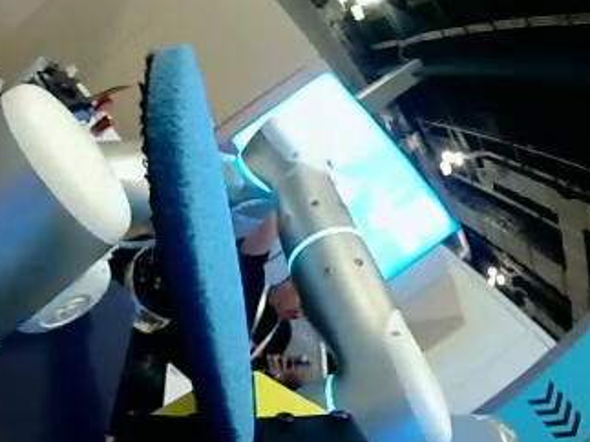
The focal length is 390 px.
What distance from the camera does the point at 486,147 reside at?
5.701 m

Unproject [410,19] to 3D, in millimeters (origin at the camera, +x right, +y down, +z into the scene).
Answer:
(1841, -3059, 5172)

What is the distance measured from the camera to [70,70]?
5.387 ft

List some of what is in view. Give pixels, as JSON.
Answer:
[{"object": "insole", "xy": [196, 274]}]

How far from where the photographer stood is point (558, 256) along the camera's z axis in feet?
17.594

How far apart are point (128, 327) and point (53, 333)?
278 millimetres

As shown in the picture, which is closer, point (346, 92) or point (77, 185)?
point (77, 185)

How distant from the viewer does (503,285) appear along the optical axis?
21.117ft

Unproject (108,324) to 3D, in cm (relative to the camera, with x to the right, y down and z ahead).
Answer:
(-44.4, 25.1, 83.1)

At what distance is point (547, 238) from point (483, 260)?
4.952 ft

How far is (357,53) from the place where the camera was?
6176 millimetres

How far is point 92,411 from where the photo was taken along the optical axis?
59.8 cm

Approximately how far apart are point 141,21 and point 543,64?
13.863 feet

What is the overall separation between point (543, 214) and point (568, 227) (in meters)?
0.559

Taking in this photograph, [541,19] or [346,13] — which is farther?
[346,13]

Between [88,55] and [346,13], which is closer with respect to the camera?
[88,55]

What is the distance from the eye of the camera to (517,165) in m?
5.231

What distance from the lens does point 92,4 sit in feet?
6.075
